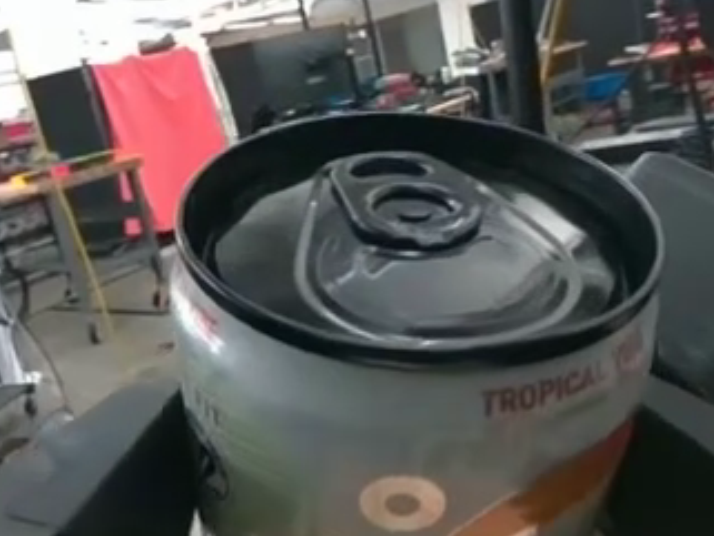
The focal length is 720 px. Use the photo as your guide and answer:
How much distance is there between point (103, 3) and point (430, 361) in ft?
18.556

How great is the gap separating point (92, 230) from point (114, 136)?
0.849 metres

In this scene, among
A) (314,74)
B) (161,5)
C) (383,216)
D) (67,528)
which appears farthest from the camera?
(161,5)

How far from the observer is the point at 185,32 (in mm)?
5300

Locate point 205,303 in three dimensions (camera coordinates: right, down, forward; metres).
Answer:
(-0.015, 0.004, 0.072)

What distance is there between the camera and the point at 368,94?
469.5cm

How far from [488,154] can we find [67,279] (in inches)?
190.16

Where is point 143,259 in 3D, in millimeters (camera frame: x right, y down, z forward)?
(-1446, -61, 4812)

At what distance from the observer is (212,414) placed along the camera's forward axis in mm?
76

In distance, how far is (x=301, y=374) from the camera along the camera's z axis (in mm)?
67

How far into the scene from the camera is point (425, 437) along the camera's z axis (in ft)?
0.220

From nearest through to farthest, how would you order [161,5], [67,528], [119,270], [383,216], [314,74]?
[67,528] < [383,216] < [314,74] < [119,270] < [161,5]

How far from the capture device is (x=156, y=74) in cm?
527.3

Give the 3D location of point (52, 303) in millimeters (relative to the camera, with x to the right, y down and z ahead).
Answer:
(-2065, 240, 4788)

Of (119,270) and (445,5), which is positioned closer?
(119,270)

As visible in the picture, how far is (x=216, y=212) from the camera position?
85 millimetres

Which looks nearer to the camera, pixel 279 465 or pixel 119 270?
pixel 279 465

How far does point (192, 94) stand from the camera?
211.98 inches

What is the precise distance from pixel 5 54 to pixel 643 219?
5.646 meters

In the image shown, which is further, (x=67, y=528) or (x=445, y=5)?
(x=445, y=5)

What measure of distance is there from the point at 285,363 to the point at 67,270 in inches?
187.08

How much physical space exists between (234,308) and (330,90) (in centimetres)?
450.9

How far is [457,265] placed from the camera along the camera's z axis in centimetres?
7.6
